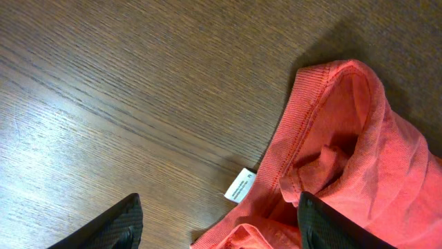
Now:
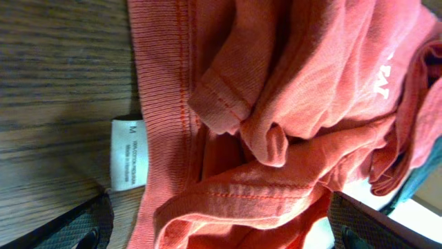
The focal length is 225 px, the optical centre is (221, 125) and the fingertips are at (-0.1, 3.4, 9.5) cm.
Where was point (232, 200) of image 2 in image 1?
[275, 237]
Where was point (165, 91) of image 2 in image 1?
[272, 167]
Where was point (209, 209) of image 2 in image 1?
[262, 232]
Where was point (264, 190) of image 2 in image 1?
[296, 247]
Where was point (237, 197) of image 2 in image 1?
[279, 238]
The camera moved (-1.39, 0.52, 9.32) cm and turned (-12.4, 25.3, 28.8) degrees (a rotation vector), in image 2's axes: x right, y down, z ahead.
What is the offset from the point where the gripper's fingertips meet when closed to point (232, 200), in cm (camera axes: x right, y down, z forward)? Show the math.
In image 1: (275, 237)
Lens distortion: small
With the camera's turn undone = (275, 237) rotated by (12.4, -25.3, -28.8) degrees = (208, 168)
Shift in y = 168 − 200 = -32 px
Pixels from centre = 168 − 125 = 43 px
Depth = (focal length × move down − pixels from centre × move ahead) ÷ shift = (225 × 0.52 − 43 × 9.32) ÷ (-32) = (117 − 400.76) ÷ (-32) = -283.76 ÷ (-32) = 8.9 cm
Right of the camera = (x − centre x) × depth ÷ focal length = (232 − 221) × 8.9 ÷ 225 = 0.4 cm
Down from the camera = (y − centre y) × depth ÷ focal length = (200 − 125) × 8.9 ÷ 225 = 3.0 cm
From the fingertips = (right, down, depth) − fingertips = (0.4, 3.0, 8.9) − (-0.1, 3.4, 9.5) = (0.5, -0.4, -0.6) cm
Between the fingers? yes
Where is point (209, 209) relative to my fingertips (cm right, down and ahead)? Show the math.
In image 1: (262, 232)
Lens distortion: small
With the camera's turn undone = (262, 232) rotated by (12.4, -25.3, -28.8) degrees = (197, 171)
Shift in y = 171 − 209 = -38 px
Pixels from centre = 171 − 125 = 46 px
Depth = (focal length × move down − pixels from centre × move ahead) ÷ shift = (225 × 0.52 − 46 × 9.32) ÷ (-38) = (117 − 428.72) ÷ (-38) = -311.72 ÷ (-38) = 8.2 cm
Right of the camera = (x − centre x) × depth ÷ focal length = (209 − 221) × 8.2 ÷ 225 = -0.4 cm
Down from the camera = (y − centre y) × depth ÷ focal length = (209 − 125) × 8.2 ÷ 225 = 3.1 cm
From the fingertips = (right, down, depth) − fingertips = (-0.4, 3.1, 8.2) − (-0.1, 3.4, 9.5) = (-0.3, -0.3, -1.3) cm
Between the fingers? yes
